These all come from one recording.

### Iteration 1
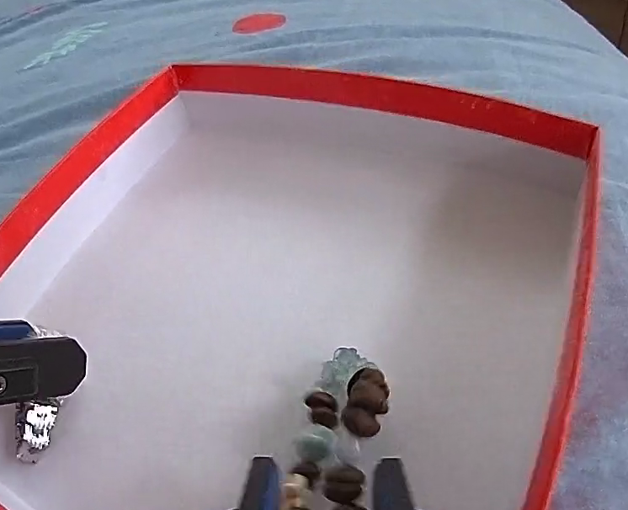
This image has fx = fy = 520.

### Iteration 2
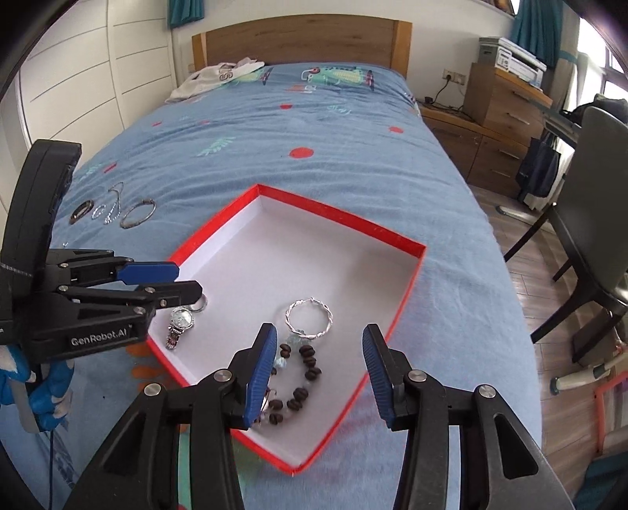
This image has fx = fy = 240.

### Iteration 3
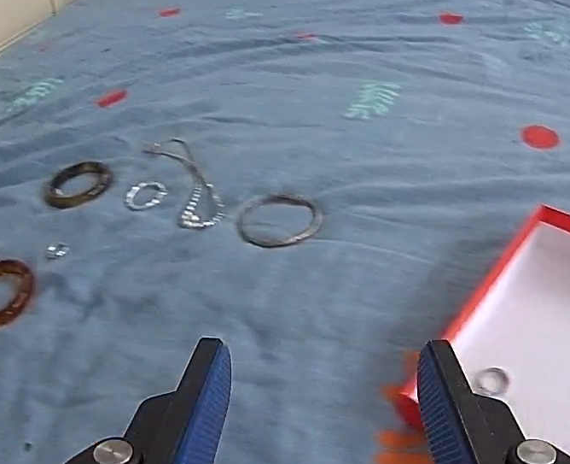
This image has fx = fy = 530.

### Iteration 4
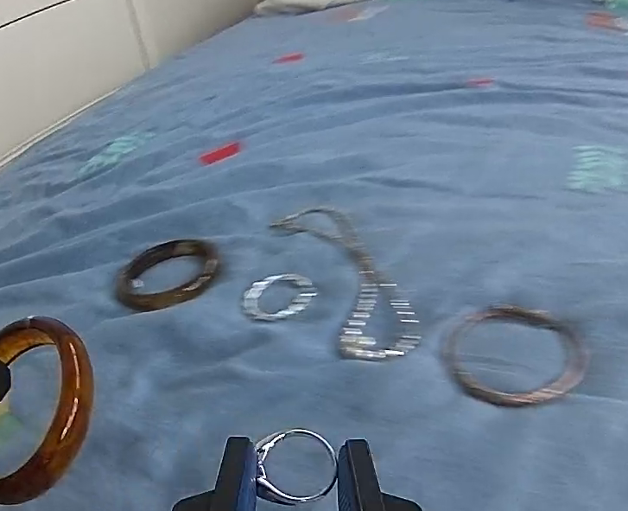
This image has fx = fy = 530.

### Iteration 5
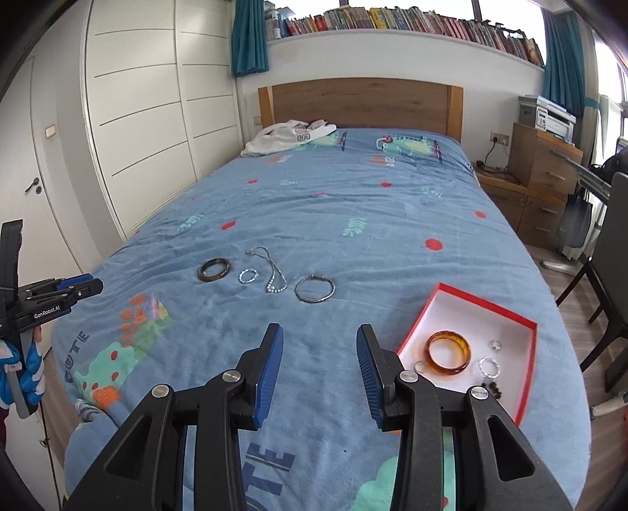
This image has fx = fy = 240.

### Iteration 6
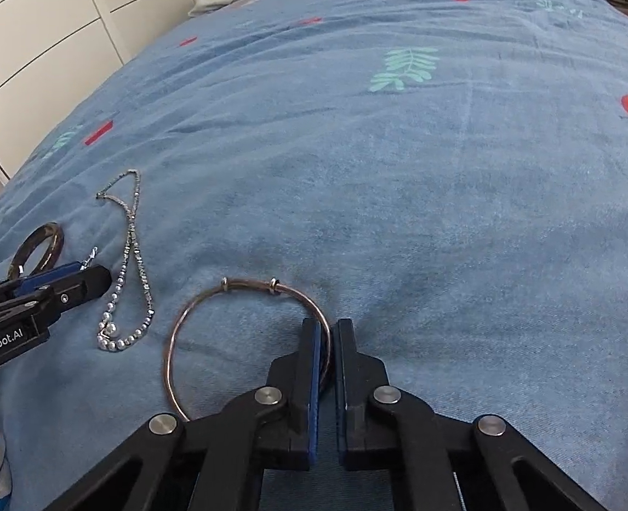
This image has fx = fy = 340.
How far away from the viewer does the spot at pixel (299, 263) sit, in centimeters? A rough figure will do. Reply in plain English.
I'd say 14 centimetres.
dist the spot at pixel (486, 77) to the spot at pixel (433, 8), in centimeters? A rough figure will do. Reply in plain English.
Estimated: 25 centimetres.
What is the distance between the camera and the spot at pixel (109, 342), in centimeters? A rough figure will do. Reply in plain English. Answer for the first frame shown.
Looks like 18 centimetres.
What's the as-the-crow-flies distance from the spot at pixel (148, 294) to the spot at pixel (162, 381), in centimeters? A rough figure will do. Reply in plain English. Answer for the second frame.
I get 10 centimetres.
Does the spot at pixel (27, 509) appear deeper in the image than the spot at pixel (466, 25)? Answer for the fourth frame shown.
no
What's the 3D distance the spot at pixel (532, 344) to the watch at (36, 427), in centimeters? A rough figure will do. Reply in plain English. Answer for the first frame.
Looks like 16 centimetres.
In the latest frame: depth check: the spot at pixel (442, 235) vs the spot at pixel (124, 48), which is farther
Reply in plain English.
the spot at pixel (124, 48)
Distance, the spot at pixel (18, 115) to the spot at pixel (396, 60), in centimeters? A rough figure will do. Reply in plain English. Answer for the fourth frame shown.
approx 94 centimetres
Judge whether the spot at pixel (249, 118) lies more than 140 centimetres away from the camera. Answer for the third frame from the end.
no
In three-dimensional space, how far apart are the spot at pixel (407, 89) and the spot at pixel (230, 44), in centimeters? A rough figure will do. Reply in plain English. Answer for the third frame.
It comes to 30 centimetres.
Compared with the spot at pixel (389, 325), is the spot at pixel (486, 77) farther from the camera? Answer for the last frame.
yes
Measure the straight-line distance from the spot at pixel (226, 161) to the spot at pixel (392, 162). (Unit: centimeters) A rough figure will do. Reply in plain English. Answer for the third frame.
Best guess: 17 centimetres.
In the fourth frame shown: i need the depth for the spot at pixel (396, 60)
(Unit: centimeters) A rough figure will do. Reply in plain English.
The spot at pixel (396, 60) sits about 72 centimetres away.
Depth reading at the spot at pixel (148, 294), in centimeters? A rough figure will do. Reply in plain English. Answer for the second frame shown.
Approximately 12 centimetres.
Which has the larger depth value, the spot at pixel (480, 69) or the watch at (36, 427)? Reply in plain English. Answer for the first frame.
The farther one is the spot at pixel (480, 69).
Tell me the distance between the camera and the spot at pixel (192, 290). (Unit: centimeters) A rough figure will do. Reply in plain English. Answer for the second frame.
The depth is 16 centimetres.
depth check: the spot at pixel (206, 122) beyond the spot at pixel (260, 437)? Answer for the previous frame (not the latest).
yes
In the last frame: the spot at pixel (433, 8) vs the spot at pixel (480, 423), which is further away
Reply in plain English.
the spot at pixel (433, 8)
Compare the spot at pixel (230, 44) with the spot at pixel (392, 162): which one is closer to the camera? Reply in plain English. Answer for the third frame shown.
The spot at pixel (392, 162), it seems.
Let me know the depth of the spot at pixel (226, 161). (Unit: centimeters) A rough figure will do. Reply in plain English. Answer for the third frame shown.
That's 53 centimetres.
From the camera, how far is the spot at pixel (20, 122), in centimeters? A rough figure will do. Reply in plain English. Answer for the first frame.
About 31 centimetres.
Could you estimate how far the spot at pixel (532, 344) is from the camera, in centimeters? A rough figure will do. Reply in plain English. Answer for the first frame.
Somewhere near 15 centimetres.
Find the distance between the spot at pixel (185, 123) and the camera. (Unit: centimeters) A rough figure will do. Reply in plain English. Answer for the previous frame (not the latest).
Somewhere near 123 centimetres.
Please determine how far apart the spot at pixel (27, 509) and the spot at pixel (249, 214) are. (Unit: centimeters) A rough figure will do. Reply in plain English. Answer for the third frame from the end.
About 26 centimetres apart.
